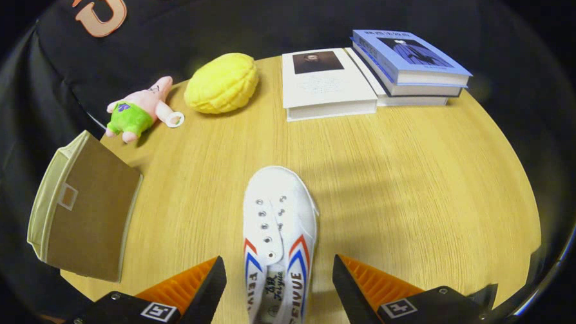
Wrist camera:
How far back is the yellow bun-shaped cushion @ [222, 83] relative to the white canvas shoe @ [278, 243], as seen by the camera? Approximately 0.169 m.
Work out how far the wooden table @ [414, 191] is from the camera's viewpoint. Somewhere near 0.249 m.
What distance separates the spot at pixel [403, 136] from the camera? The camera is 0.309 m from the spot at pixel [403, 136].
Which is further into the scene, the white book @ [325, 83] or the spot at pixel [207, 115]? Farther: the spot at pixel [207, 115]
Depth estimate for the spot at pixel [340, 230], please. The depth is 0.240 m.
